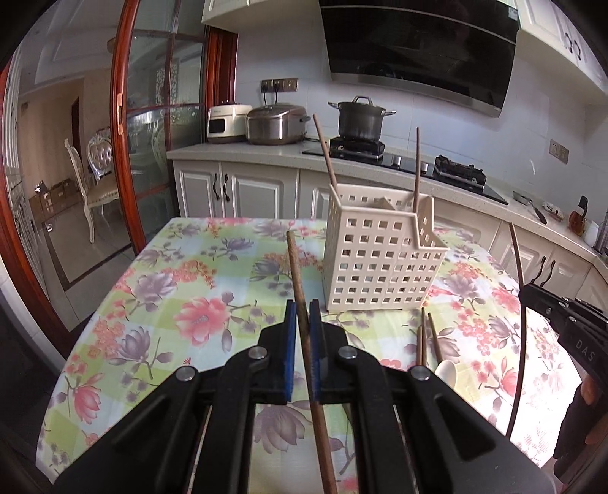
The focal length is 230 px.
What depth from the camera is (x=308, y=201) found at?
0.869 metres

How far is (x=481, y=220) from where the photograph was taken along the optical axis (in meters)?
0.610

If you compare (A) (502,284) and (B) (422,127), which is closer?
(A) (502,284)

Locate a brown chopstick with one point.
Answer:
(295, 266)

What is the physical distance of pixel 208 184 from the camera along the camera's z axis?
1.042 meters

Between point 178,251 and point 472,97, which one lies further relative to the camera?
point 472,97

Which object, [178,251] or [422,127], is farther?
[422,127]

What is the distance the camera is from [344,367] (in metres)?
0.072

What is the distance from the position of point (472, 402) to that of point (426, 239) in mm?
230

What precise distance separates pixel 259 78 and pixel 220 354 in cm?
160.1

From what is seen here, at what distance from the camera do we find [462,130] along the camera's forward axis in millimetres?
906

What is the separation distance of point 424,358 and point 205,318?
28.0 cm

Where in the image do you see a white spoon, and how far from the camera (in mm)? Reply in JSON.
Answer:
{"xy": [445, 371], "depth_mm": 195}

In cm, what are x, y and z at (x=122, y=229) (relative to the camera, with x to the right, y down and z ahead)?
(-197.3, -22.8, 200.5)

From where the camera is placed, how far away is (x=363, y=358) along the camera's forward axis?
73mm

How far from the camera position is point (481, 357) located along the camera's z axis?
8.92 inches

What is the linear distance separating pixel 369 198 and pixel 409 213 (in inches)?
3.33

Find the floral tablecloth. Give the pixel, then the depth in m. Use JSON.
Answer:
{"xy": [198, 289], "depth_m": 0.324}

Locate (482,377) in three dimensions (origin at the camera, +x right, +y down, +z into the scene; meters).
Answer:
(0.230, 0.163, 0.199)

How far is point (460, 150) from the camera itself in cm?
96.7
